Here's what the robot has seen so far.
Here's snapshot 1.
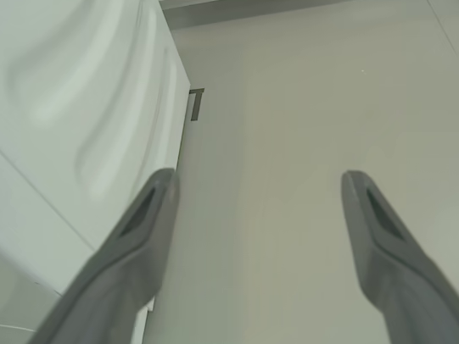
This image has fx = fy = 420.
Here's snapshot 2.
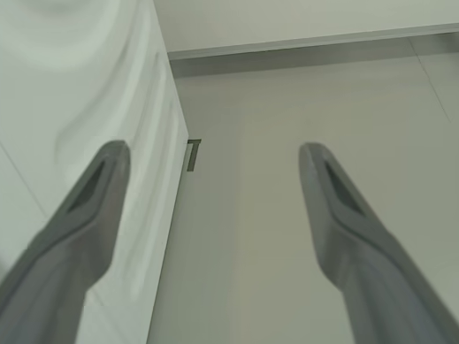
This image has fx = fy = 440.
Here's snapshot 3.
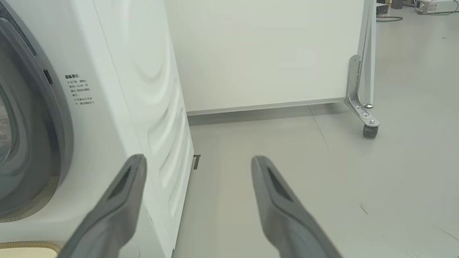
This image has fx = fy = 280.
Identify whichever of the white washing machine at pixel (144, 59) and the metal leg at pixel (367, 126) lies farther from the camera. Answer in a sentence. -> Of the two, the white washing machine at pixel (144, 59) and the metal leg at pixel (367, 126), the farther is the metal leg.
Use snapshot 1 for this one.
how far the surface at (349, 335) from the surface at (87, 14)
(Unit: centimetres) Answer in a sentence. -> In the real scene, the surface at (349, 335) and the surface at (87, 14) are separated by 38.8 cm, point to point.
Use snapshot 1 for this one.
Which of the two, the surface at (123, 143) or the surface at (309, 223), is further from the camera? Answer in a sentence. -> Seen from the camera, of the surface at (123, 143) and the surface at (309, 223) the further one is the surface at (309, 223).
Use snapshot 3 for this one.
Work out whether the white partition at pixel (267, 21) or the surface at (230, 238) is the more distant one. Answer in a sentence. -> Out of the white partition at pixel (267, 21) and the surface at (230, 238), the one further from the camera is the white partition at pixel (267, 21).
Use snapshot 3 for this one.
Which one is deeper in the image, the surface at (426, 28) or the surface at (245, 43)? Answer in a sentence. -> In terms of distance to the camera, between the surface at (245, 43) and the surface at (426, 28) the larger belongs to the surface at (426, 28).
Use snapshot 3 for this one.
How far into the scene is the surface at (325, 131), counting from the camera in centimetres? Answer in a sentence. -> The camera is separated from the surface at (325, 131) by 99.3 cm.
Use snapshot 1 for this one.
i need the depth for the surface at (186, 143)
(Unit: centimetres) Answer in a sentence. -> The camera is separated from the surface at (186, 143) by 63.0 cm.
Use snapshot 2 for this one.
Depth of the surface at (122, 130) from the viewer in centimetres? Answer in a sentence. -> The surface at (122, 130) lies at roughly 45.1 cm from the camera.
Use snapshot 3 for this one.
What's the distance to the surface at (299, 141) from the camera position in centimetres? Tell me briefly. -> The surface at (299, 141) is at a depth of 95.2 cm.
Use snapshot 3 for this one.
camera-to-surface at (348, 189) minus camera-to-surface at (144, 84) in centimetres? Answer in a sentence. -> Subtracting the depth of the surface at (144, 84) from that of the surface at (348, 189) gives 26.0 cm.
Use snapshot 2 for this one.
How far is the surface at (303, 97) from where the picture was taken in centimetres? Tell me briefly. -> The depth of the surface at (303, 97) is 81.4 cm.
